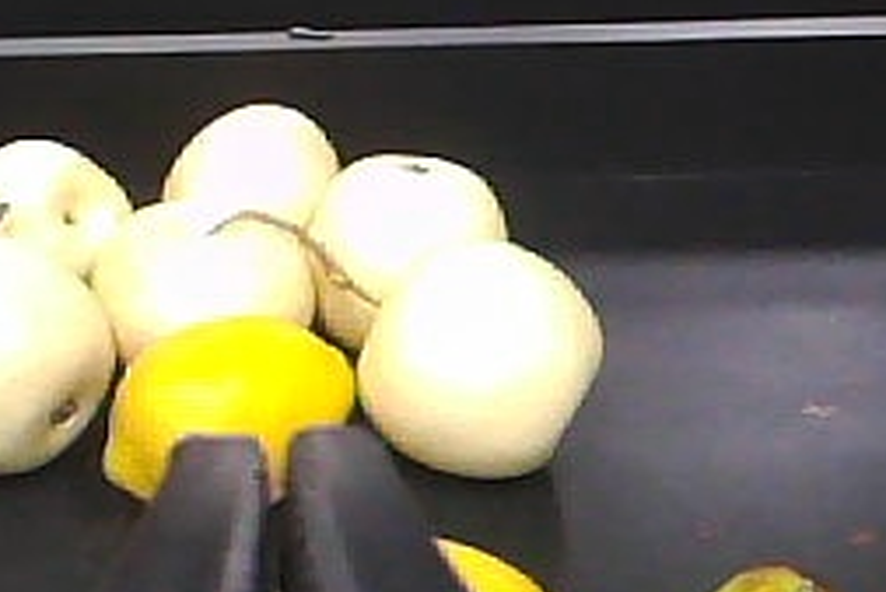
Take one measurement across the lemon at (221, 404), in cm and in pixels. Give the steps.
True span ≈ 8.3 cm
Edges: (114, 410), (355, 397)
Span in the image = √((355 - 114)² + (410 - 397)²) = 241 px
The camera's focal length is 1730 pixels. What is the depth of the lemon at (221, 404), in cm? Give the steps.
Depth = focal length × true span / span in the image = 1730 × 8.3 / 241 = 59.6 cm
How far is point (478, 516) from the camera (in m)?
0.589
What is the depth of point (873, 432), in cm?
62.7
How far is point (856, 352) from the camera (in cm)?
67.7
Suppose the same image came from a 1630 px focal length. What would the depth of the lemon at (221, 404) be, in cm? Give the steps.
Depth = focal length × true span / span in the image = 1630 × 8.3 / 241 = 56.1 cm
